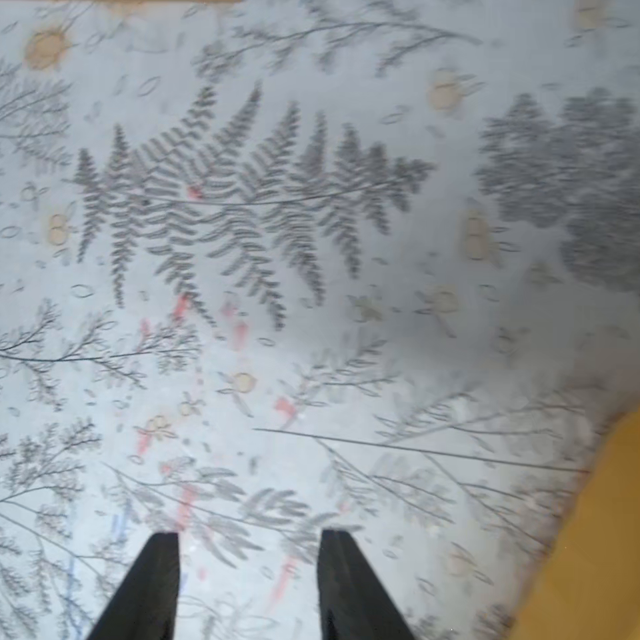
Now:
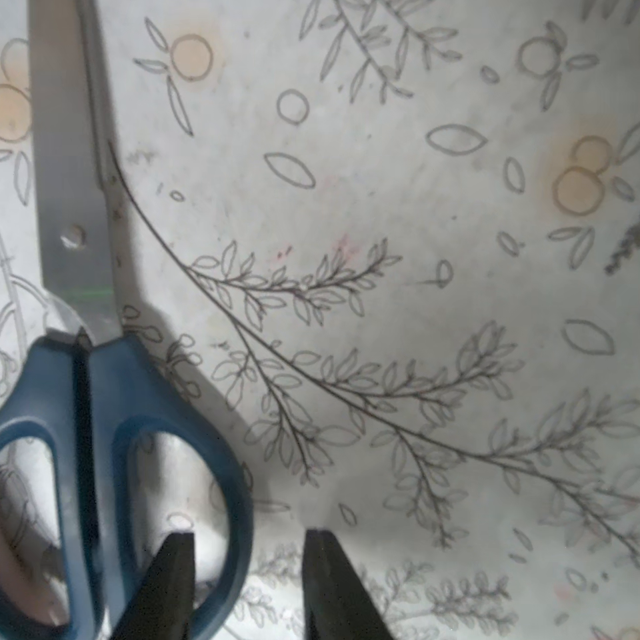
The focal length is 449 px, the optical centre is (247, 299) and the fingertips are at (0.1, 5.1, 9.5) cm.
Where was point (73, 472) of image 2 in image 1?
out of view
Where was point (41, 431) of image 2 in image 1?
out of view
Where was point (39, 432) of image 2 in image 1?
out of view
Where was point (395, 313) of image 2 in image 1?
[7, 308]
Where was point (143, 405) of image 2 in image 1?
out of view
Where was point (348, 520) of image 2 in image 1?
[15, 414]
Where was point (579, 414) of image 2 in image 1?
[90, 324]
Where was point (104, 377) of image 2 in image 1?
out of view
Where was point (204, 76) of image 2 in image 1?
out of view
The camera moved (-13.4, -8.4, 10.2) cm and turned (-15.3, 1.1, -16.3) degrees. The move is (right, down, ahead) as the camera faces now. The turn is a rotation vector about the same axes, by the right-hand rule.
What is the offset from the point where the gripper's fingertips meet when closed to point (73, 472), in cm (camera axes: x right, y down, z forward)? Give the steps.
In image 1: out of view, so can't triangulate
Depth by eye ≈ 9.3 cm
Right of the camera ≈ -3.6 cm
Down from the camera ≈ 3.4 cm
Offset = (right, down, depth) − fingertips = (-3.6, 3.4, 9.3) − (0.1, 5.1, 9.5) = (-3.7, -1.7, -0.2) cm
Would closing now pinch that exact spot? maybe
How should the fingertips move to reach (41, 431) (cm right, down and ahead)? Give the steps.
In image 1: out of view, so can't triangulate
Depth by eye ≈ 9.4 cm
Right of the camera ≈ -4.3 cm
Down from the camera ≈ 2.6 cm
Offset = (right, down, depth) − fingertips = (-4.3, 2.6, 9.4) − (0.1, 5.1, 9.5) = (-4.4, -2.5, -0.1) cm
Would closing now pinch that exact spot? no
